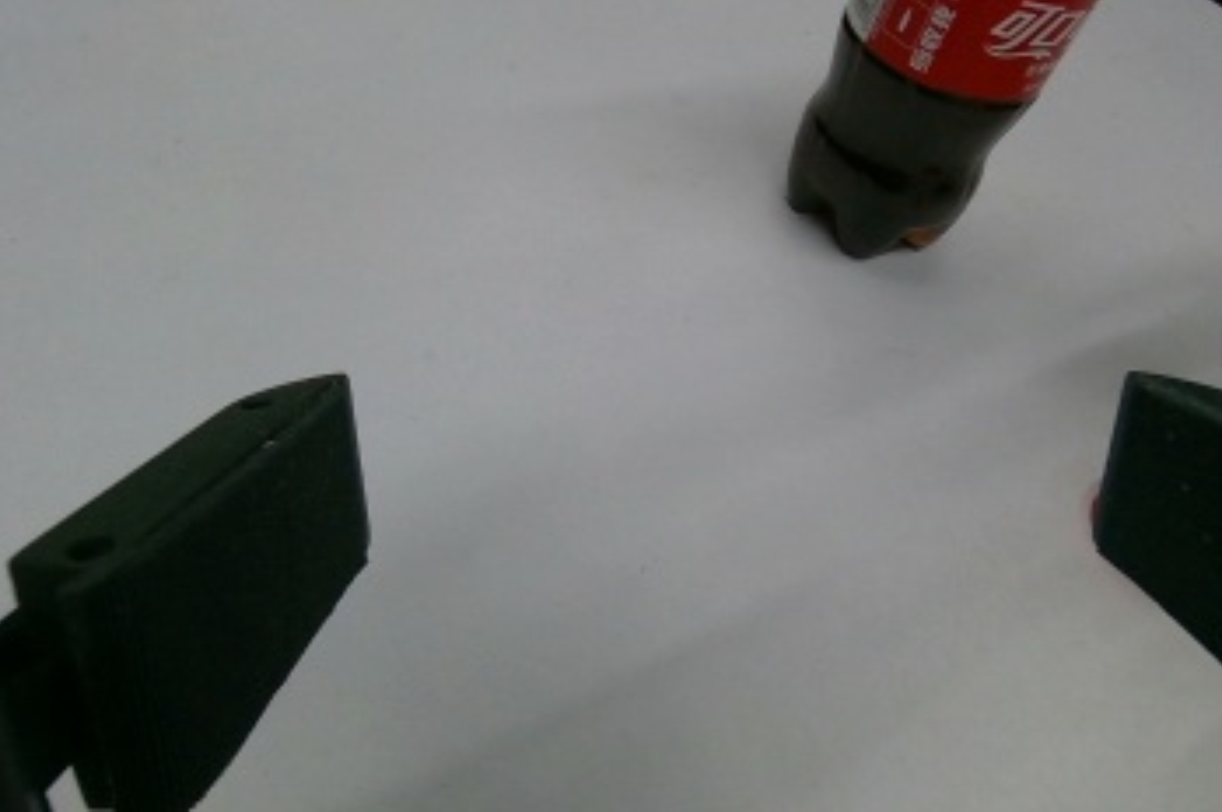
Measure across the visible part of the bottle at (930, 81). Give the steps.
Real span ~ 5.7 cm
Edges: (842, 25), (1007, 131)
Span in pixels = sqrt((1007 - 842)**2 + (131 - 25)**2) = 196 px
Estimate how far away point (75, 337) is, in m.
0.180
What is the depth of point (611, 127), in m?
0.274
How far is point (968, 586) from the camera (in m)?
0.193
